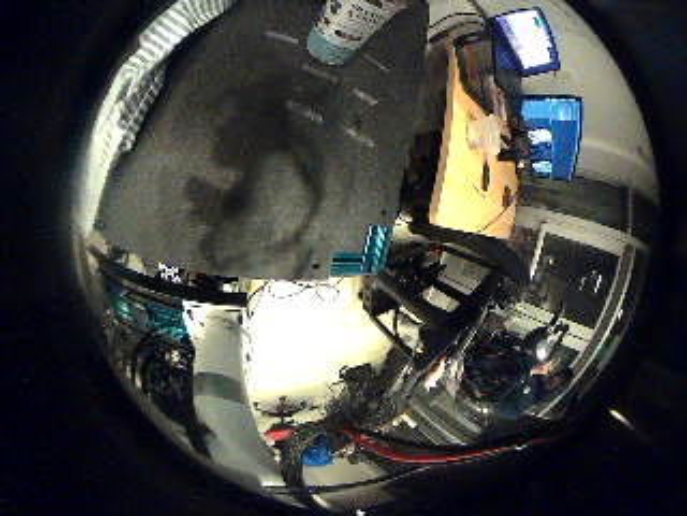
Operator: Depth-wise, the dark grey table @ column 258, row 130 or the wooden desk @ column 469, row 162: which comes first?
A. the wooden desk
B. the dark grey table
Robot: B. the dark grey table
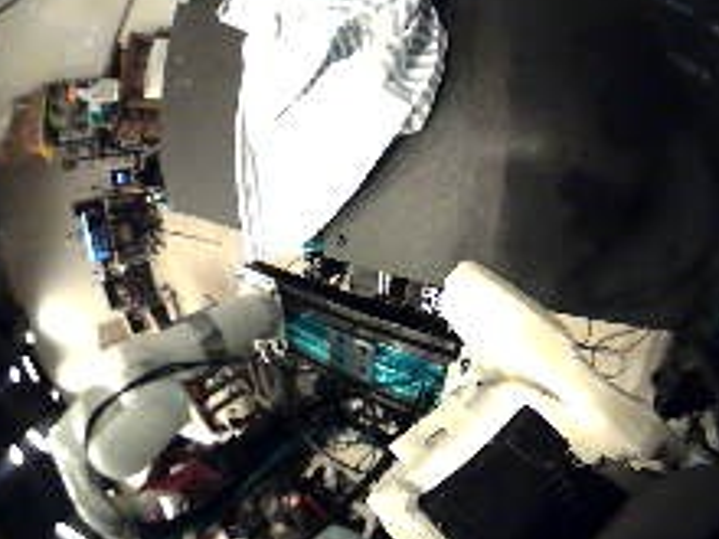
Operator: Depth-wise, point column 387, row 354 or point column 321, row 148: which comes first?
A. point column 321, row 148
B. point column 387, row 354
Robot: A. point column 321, row 148
